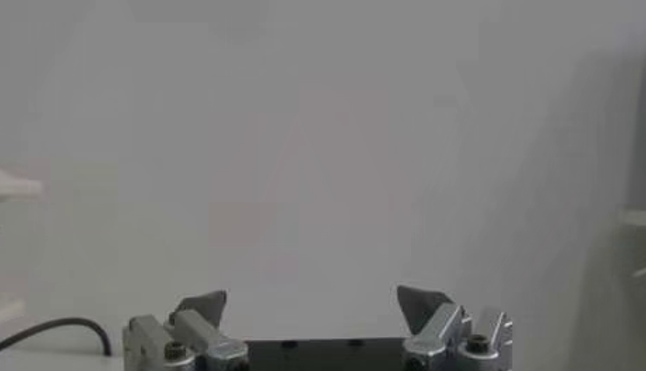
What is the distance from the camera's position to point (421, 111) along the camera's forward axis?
0.57 metres

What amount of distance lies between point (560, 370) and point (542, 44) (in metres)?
0.41

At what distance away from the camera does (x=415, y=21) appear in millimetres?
570

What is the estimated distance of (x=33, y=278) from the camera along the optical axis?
1.579 feet

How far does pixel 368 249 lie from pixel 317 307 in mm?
90

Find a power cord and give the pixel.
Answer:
(58,323)

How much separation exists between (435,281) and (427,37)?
29.6 centimetres

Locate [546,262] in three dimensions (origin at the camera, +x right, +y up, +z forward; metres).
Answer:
(0.280, -0.097, 0.591)

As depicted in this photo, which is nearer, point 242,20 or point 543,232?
point 242,20

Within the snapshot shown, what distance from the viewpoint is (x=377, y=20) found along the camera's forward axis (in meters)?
0.56

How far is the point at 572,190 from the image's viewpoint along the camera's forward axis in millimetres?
600

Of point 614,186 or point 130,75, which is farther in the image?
point 614,186

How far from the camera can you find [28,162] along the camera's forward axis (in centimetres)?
48.3

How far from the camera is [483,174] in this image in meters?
0.58

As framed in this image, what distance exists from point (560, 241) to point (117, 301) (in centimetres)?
53.9

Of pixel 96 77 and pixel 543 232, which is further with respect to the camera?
pixel 543 232

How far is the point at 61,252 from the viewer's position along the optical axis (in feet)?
1.60

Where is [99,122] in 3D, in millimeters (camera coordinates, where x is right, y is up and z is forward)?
(-246, 69, 499)
